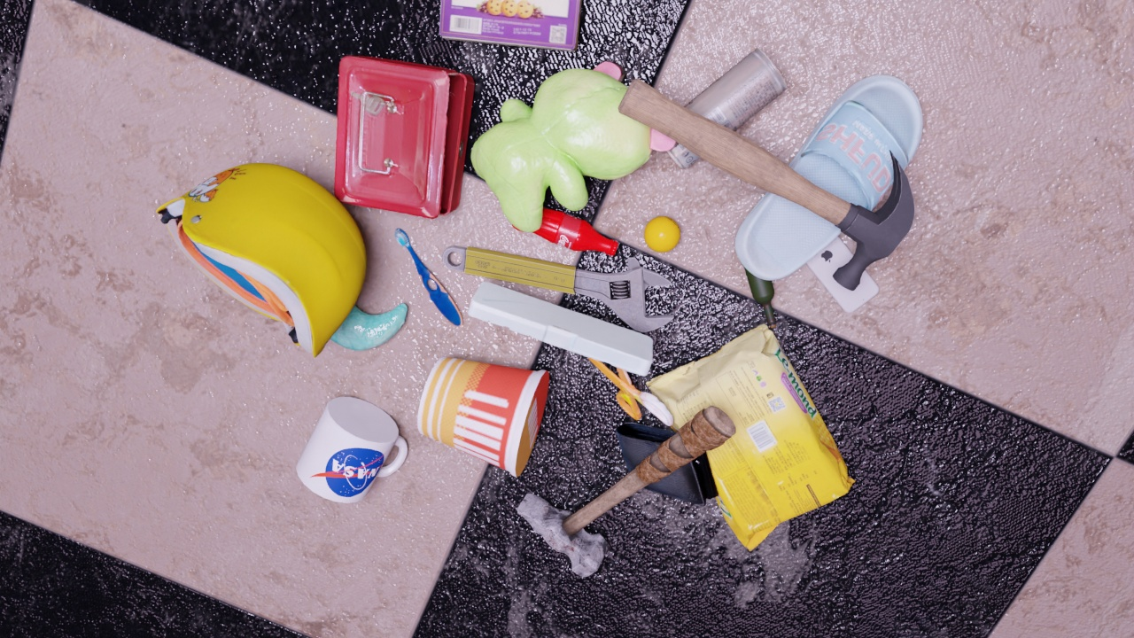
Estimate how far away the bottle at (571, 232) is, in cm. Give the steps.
Edges: (541, 220), (618, 248)
Real size ≈ 9.1 cm
Size in pixels = √((618 − 541)² + (248 − 220)²) = 82 px
Focal length ≈ 810 px
Distance = focal length × real size / size in pixels = 810 × 9.1 / 82 = 89.9 cm
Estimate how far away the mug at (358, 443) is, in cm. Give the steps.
Edges: (378, 407), (330, 500)
Real size ≈ 12.6 cm
Size in pixels = √((378 − 330)² + (500 − 407)²) = 105 px
Distance = focal length × real size / size in pixels = 810 × 12.6 / 105 = 97.2 cm
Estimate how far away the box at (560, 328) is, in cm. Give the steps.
Edges: (472, 297), (652, 358)
Real size ≈ 20.7 cm
Size in pixels = √((652 − 472)² + (358 − 297)²) = 190 px
Distance = focal length × real size / size in pixels = 810 × 20.7 / 190 = 88.2 cm
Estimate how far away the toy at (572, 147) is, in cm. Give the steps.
Edges: (485, 182), (626, 85)
Real size ≈ 17.6 cm
Size in pixels = √((626 − 485)² + (182 − 85)²) = 171 px
Distance = focal length × real size / size in pixels = 810 × 17.6 / 171 = 83.4 cm
